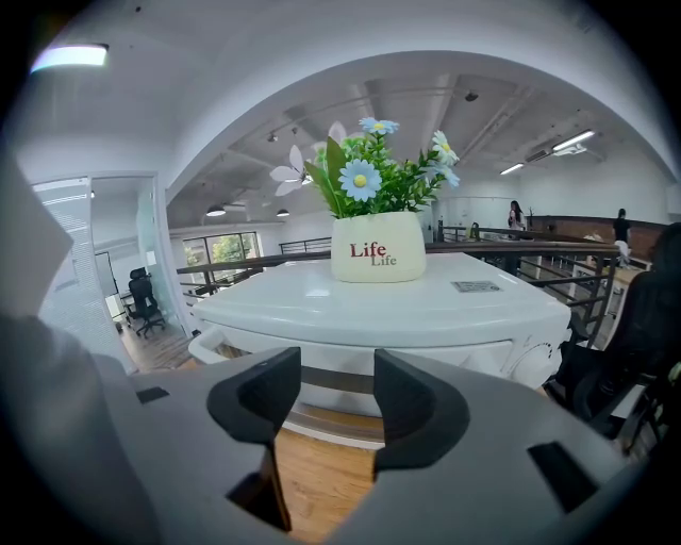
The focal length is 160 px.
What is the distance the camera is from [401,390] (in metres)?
0.062

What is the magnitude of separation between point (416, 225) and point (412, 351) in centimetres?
13.5

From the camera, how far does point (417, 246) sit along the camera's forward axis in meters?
0.171

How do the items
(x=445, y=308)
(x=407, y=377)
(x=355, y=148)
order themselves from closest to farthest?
(x=407, y=377) < (x=445, y=308) < (x=355, y=148)

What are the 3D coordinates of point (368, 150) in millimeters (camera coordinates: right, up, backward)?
(29, 120, -139)

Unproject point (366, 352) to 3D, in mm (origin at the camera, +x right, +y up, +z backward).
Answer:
(20, -63, -114)

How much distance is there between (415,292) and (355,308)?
62 millimetres

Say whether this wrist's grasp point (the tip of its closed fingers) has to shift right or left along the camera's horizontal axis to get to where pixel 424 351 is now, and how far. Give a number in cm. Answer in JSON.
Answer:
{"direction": "right", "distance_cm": 6.8}

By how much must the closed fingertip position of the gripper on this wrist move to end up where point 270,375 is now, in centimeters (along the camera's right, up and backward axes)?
(-2.7, 0.2, 4.0)

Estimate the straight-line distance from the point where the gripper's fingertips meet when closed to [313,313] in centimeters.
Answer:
3.8

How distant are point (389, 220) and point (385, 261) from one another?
44 mm

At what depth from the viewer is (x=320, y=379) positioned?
132mm

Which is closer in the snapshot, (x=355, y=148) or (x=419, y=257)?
(x=355, y=148)

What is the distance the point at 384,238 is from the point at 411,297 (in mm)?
67

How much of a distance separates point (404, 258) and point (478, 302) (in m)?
0.084

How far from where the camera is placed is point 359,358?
116 mm

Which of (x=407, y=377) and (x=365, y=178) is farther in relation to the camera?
(x=365, y=178)

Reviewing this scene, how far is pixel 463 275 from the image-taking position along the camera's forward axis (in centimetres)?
16.9

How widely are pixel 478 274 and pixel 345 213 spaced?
182 mm

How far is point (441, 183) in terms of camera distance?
15.1cm

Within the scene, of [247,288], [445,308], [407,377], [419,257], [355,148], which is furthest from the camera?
[247,288]

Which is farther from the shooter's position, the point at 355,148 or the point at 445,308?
the point at 355,148

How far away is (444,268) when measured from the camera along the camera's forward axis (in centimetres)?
19.9

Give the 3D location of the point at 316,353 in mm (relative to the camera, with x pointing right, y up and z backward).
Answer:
(-20, -71, -127)

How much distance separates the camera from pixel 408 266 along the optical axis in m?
0.169

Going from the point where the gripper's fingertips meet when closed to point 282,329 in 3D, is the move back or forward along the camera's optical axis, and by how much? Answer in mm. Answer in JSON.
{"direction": "forward", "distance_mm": 25}

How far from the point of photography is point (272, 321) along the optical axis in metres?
0.133
